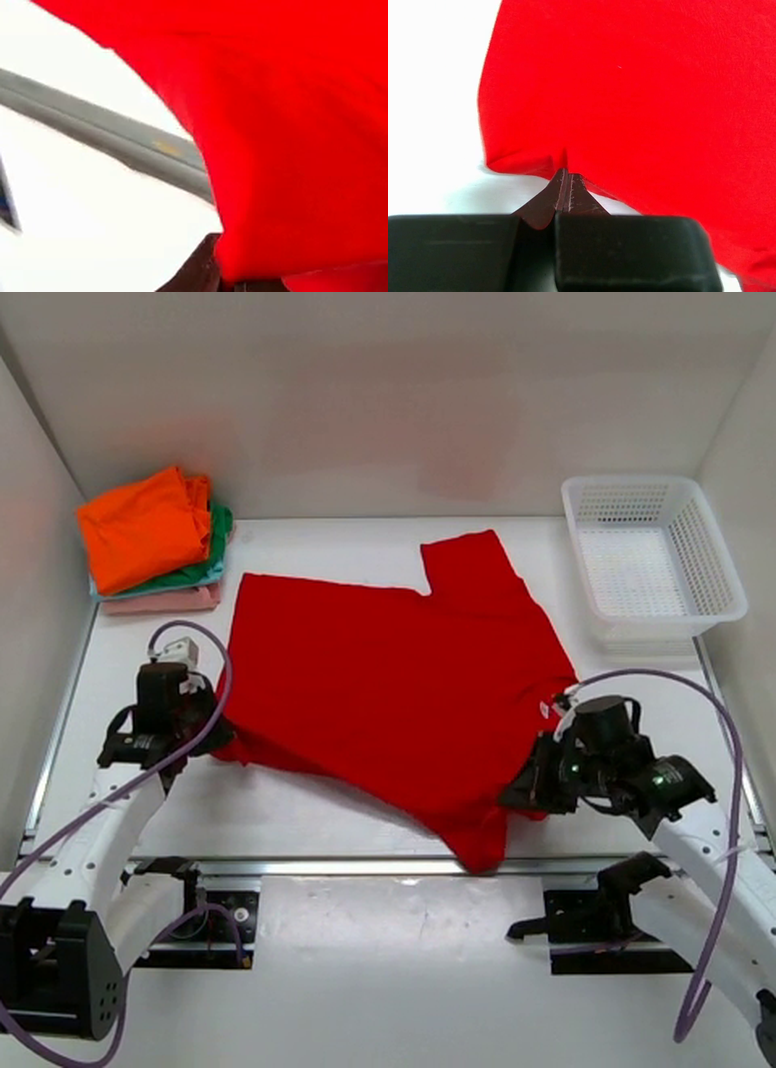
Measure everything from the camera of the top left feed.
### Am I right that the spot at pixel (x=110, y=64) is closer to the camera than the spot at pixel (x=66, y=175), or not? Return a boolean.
True

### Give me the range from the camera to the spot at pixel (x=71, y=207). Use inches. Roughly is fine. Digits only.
17

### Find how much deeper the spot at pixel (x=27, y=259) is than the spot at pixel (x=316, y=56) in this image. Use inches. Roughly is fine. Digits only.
14

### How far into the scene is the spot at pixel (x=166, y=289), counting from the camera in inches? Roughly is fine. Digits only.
4

